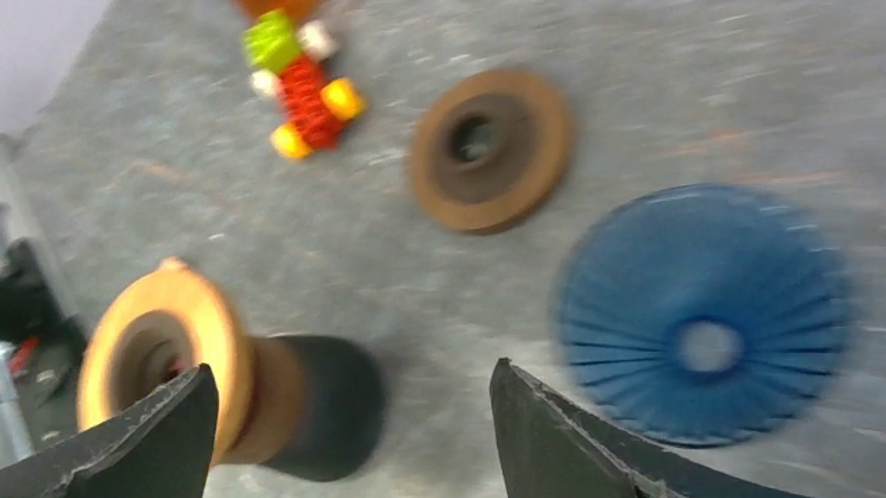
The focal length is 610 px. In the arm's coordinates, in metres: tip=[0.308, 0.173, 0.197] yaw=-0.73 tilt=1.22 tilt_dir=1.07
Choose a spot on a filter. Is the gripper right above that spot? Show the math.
Filter: at (705, 307)
Spot straight below the gripper: (551, 428)
Error right in the image ≈ 0.076 m
Error up in the image ≈ 0.050 m
Image right, in the arm's axes = (cos(yaw), sin(yaw)) = (cos(-0.73), sin(-0.73)) = (0.745, -0.667)
Image up, in the arm's axes = (-sin(yaw), cos(yaw)) = (0.667, 0.745)
Move = error right · image right + error up · image up = 0.076 · (0.745, -0.667) + 0.050 · (0.667, 0.745) = (0.090, -0.013) m
New position = tip + move = (0.308, 0.173) + (0.090, -0.013) = (0.398, 0.160) m
Distance to move = √(0.090² + (-0.013)²) = 0.091 m
Lined up (within 0.02 m)? 0.091 ≥ 0.02, so no
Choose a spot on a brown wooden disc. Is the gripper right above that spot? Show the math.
Brown wooden disc: at (496, 130)
Spot straight below the gripper: (551, 428)
Error right in the image ≈ -0.015 m
Error up in the image ≈ 0.172 m
Image right, in the arm's axes = (cos(yaw), sin(yaw)) = (cos(-0.73), sin(-0.73)) = (0.745, -0.667)
Image up, in the arm's axes = (-sin(yaw), cos(yaw)) = (0.667, 0.745)
Move = error right · image right + error up · image up = -0.015 · (0.745, -0.667) + 0.172 · (0.667, 0.745) = (0.104, 0.138) m
New position = tip + move = (0.308, 0.173) + (0.104, 0.138) = (0.412, 0.311) m
Distance to move = √(0.104² + 0.138²) = 0.173 m
Lined up (within 0.02 m)? 0.173 ≥ 0.02, so no
